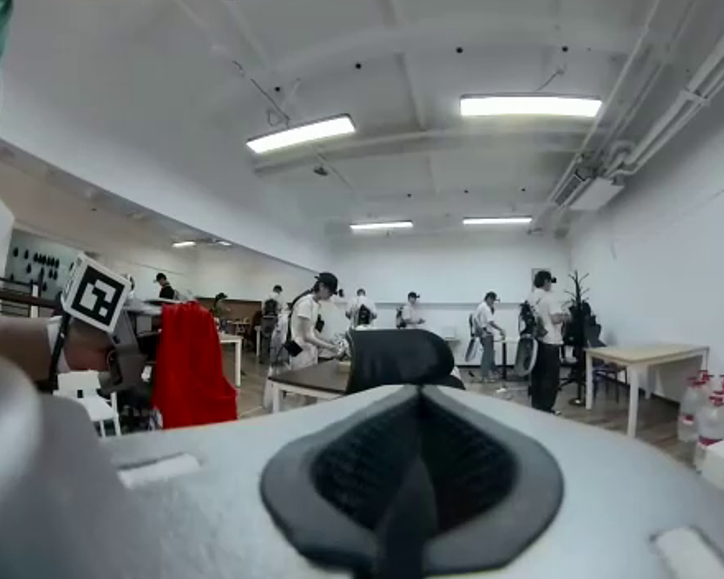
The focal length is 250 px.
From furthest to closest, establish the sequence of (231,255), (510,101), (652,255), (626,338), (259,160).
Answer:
(231,255), (259,160), (626,338), (652,255), (510,101)

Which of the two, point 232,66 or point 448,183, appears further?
point 448,183

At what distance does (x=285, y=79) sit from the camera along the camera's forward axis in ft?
7.879

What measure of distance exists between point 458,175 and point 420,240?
7.348 ft

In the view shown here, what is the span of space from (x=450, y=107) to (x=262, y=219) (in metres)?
3.645

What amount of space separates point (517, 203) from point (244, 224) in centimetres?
508.0

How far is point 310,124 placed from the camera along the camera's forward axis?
2098 millimetres

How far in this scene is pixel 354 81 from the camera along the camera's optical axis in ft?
7.715

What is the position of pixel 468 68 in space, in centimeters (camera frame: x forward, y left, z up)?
(187.4, -101.2, 237.0)

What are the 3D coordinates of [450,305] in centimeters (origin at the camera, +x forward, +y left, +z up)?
(543.8, -199.2, -38.7)

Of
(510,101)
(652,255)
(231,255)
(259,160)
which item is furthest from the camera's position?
(231,255)

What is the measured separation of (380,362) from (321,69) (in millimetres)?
3142

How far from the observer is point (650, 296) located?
184.8 centimetres

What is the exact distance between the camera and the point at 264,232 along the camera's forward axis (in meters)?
4.547

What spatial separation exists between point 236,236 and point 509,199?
5.032 meters

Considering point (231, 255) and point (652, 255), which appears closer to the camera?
point (652, 255)

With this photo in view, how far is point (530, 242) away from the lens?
15.876 ft

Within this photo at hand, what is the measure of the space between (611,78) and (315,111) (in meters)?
3.722

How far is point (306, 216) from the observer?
559.0 cm

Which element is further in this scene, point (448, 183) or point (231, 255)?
point (231, 255)

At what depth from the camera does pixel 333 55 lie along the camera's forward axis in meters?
2.023

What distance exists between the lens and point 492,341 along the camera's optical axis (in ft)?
13.186

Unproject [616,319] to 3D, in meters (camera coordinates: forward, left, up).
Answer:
(2.656, -3.937, -0.618)
